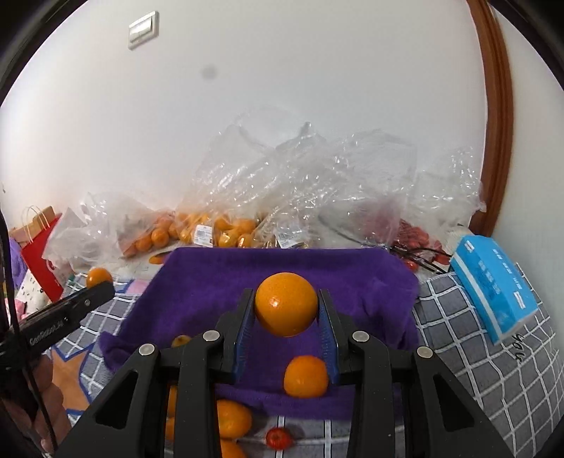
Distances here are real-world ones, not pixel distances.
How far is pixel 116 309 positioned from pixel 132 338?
0.107 meters

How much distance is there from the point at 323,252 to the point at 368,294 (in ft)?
0.290

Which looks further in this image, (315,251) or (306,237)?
(306,237)

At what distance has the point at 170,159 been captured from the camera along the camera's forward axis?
40.9cm

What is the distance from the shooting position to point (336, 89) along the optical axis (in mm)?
320

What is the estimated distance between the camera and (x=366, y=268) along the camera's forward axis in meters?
0.281

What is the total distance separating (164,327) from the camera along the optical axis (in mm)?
236

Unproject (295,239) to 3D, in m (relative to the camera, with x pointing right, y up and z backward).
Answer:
(0.015, 0.001, -0.338)

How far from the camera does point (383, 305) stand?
0.214m

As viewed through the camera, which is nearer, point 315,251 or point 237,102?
point 315,251

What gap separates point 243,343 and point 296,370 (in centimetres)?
10.9

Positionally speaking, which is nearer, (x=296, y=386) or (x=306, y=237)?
(x=296, y=386)

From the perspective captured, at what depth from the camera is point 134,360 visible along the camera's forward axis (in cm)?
5.3

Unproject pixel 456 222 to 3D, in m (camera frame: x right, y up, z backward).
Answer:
(0.355, 0.036, -0.348)

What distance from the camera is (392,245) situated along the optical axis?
0.312 meters

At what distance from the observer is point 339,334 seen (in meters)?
0.076

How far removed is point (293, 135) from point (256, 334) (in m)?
0.340
